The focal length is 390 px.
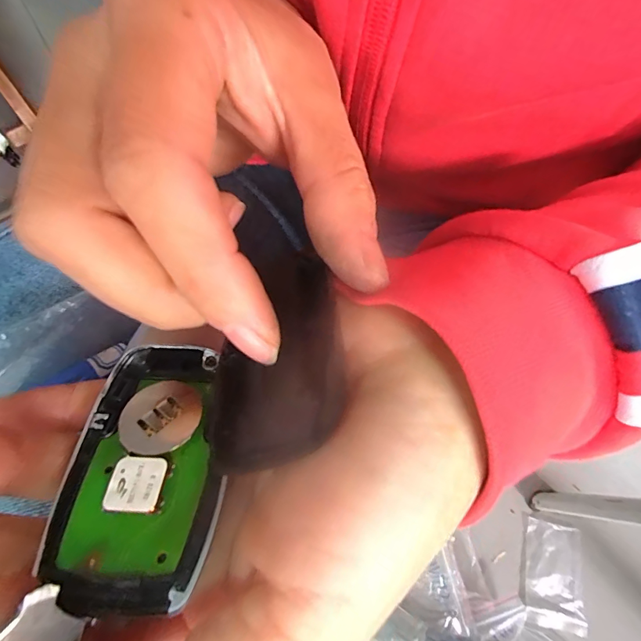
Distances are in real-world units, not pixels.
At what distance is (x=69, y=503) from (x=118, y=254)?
2.21 inches

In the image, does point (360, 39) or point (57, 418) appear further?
point (360, 39)

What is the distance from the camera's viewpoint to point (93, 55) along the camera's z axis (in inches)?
3.11

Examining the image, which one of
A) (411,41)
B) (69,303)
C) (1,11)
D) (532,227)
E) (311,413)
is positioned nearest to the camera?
(311,413)

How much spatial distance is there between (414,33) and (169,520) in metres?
0.152

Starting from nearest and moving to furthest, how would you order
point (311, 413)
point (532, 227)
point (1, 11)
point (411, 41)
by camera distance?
point (311, 413) → point (532, 227) → point (411, 41) → point (1, 11)

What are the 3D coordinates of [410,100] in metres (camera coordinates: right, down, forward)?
(0.033, -0.081, 0.143)

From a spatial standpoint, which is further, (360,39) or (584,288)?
(360,39)

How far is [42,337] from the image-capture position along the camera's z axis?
14.3 cm

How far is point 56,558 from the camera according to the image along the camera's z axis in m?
0.078

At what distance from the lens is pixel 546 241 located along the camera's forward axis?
0.095 meters

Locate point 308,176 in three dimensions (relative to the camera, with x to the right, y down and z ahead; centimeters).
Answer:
(-0.3, -3.3, 9.1)

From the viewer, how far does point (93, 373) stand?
15.0cm

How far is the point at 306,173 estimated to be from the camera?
0.091m

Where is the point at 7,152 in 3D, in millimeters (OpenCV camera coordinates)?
(-493, -265, 615)

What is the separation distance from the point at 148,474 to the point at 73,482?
18 mm

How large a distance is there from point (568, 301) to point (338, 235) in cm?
5.6

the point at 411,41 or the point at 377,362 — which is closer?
the point at 377,362

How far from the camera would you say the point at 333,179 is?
88 mm

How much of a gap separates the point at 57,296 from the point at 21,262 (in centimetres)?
2.0

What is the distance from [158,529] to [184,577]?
0.037 feet

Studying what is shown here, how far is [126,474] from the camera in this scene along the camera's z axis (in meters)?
0.087

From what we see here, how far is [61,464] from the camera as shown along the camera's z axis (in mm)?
91
